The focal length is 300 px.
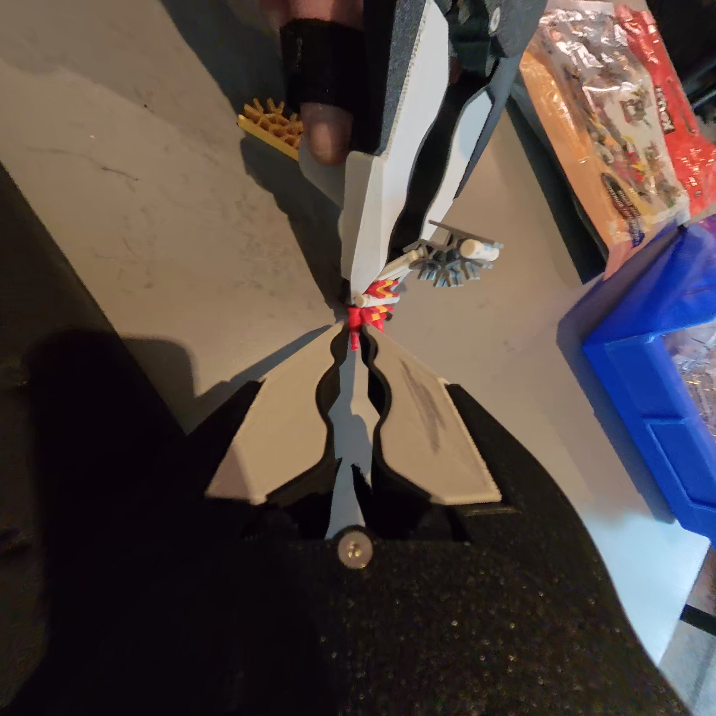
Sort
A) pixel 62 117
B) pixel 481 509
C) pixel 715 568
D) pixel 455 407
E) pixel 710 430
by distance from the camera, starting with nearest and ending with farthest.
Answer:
pixel 481 509 < pixel 455 407 < pixel 62 117 < pixel 710 430 < pixel 715 568

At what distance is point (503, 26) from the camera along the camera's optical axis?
0.355 ft

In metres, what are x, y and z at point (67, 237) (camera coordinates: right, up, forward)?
(-0.118, 0.049, 0.122)

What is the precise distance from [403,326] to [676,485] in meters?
0.235

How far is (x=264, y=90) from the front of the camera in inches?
6.49

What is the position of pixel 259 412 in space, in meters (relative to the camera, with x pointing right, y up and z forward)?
(-0.028, -0.015, 0.084)

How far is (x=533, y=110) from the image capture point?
0.240 m

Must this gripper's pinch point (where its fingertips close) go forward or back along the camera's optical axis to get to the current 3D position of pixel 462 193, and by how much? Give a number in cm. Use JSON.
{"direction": "forward", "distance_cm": 6.1}

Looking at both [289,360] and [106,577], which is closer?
[106,577]

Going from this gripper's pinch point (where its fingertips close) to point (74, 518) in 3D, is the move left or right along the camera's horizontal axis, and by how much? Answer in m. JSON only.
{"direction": "left", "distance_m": 0.092}

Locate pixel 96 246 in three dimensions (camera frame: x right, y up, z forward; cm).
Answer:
(-10.9, 4.7, 12.6)

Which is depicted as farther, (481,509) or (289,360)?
(289,360)

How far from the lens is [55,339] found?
102 millimetres

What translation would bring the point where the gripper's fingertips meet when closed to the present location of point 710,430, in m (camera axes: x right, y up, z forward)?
(0.267, -0.070, 0.075)

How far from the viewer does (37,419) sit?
97mm

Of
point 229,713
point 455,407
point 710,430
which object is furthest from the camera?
point 710,430

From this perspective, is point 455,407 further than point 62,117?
No

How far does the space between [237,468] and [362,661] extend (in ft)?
0.143

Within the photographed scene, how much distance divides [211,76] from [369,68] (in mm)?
117

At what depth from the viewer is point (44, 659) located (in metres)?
0.090

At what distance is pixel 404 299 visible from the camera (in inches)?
7.17

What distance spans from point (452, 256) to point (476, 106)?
2.67 inches

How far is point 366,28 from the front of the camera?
0.281ft

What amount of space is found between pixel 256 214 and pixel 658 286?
30.7 cm

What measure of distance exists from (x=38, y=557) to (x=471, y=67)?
0.232 meters

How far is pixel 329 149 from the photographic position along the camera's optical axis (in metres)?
0.115

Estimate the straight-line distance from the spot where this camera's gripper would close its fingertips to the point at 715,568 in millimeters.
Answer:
2523
